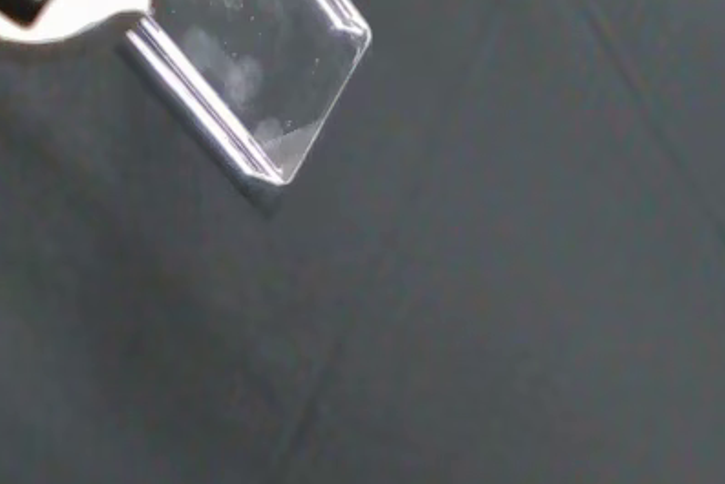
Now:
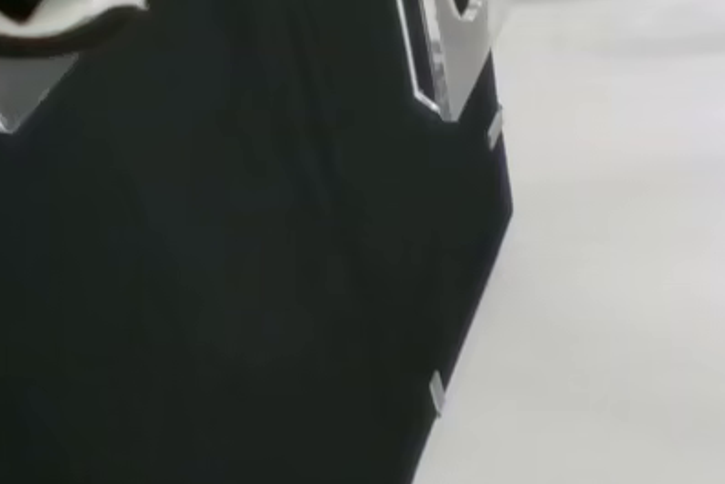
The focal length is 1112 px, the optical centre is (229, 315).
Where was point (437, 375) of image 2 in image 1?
out of view
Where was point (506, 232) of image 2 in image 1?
out of view
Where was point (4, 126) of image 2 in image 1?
[276, 177]
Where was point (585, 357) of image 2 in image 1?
out of view
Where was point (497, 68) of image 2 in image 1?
out of view
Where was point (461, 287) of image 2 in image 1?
out of view
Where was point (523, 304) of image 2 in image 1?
out of view
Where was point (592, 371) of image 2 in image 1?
out of view
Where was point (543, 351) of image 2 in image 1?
out of view
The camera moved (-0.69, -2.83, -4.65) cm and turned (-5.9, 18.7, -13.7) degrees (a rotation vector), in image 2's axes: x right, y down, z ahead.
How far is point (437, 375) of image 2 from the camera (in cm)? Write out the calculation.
In image 1: out of view, so can't triangulate
Estimated depth ~ 97.0 cm
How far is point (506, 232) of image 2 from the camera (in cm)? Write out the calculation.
In image 1: out of view, so can't triangulate
Estimated depth ~ 110.6 cm
